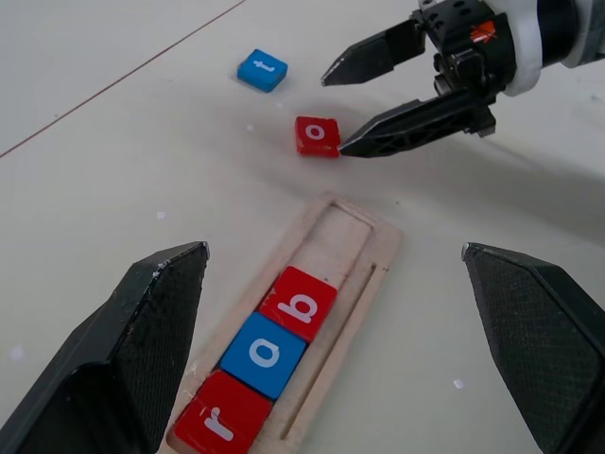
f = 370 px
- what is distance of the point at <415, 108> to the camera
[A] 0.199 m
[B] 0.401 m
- [A]
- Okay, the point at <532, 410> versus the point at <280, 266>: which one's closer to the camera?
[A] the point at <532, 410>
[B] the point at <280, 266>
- [A]
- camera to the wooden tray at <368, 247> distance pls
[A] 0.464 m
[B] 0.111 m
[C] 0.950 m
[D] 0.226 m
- [D]
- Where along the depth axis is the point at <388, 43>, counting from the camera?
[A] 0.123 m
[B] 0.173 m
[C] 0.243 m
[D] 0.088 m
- [C]
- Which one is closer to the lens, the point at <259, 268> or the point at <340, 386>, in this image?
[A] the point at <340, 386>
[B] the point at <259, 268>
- [A]
